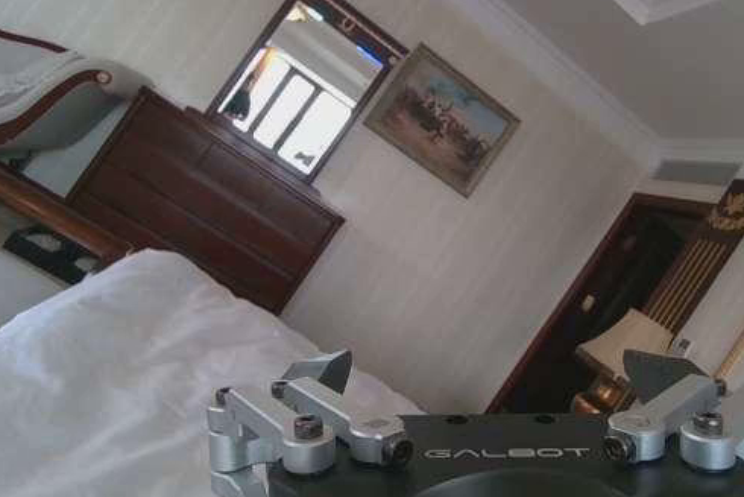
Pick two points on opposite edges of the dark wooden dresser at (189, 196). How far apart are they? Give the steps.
Physical size ≈ 110.9 cm
Edges: (108, 142), (304, 274)
Apparent size = √((304 - 108)² + (274 - 142)²) = 236 px
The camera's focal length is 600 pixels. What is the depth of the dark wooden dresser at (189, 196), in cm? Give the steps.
Distance = focal length · physical size / apparent size = 600 · 110.9 / 236 = 281.9 cm
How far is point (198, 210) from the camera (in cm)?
292.6
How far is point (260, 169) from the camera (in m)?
2.98
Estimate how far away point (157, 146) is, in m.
2.84
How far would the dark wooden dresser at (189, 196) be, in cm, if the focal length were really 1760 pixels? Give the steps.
Distance = focal length · physical size / apparent size = 1760 · 110.9 / 236 = 827.1 cm
